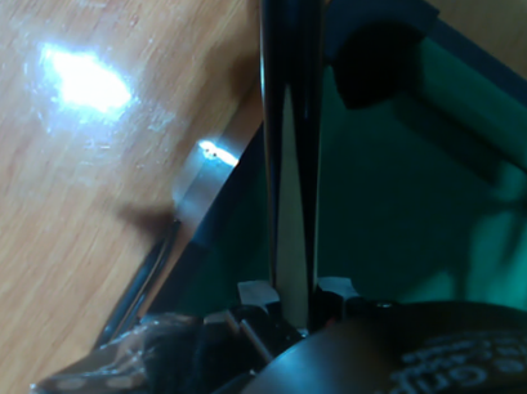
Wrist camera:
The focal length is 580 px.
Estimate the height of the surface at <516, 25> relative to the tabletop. approx. 0 mm
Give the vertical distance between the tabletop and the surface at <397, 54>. approx. 74 mm
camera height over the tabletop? approx. 297 mm
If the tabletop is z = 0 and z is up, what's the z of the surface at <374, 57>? approx. 73 mm
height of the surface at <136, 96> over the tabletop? approx. 0 mm
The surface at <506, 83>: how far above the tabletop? approx. 73 mm
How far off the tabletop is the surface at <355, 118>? approx. 57 mm
